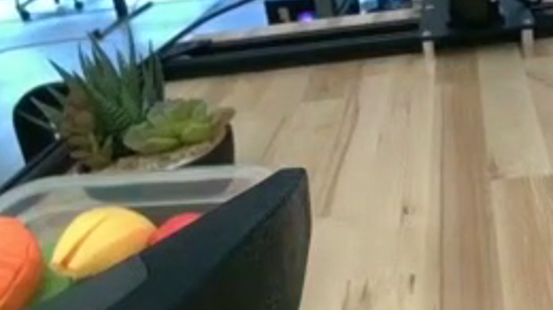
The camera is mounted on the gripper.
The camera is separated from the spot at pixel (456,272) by 39.0 centimetres.
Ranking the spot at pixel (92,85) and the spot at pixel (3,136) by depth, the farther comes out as the spot at pixel (3,136).
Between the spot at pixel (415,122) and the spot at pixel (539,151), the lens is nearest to the spot at pixel (539,151).
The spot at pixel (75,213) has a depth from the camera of 45.1 centimetres.
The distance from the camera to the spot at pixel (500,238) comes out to 40.5 centimetres.
